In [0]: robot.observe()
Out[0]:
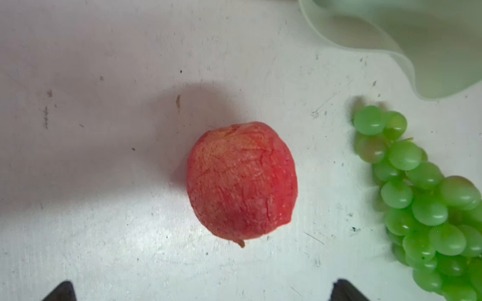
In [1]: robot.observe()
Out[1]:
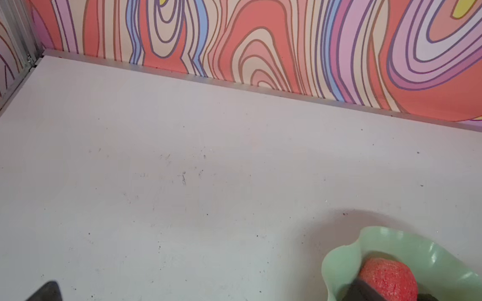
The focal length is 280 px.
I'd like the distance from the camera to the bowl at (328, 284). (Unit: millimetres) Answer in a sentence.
It's roughly 320 millimeters from the lens.
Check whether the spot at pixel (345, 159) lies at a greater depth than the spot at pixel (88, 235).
yep
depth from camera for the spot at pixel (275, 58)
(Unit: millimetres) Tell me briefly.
Estimated at 558 millimeters.
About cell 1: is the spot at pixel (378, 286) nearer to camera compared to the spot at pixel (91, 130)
yep
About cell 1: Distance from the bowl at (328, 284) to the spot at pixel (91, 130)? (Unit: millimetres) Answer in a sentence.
The distance is about 384 millimeters.
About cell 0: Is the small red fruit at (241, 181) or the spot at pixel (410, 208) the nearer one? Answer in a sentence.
The small red fruit at (241, 181) is in front.
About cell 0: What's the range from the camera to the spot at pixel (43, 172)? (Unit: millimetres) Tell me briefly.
Somewhere near 131 millimeters.
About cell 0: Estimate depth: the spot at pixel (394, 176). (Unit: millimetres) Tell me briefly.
Around 218 millimeters.
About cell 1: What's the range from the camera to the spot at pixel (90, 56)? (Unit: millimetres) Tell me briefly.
543 millimeters or so.
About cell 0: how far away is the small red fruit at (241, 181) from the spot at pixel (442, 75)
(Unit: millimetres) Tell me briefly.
roughly 123 millimeters
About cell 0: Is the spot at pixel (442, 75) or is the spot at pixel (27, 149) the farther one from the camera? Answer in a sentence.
I think the spot at pixel (442, 75).
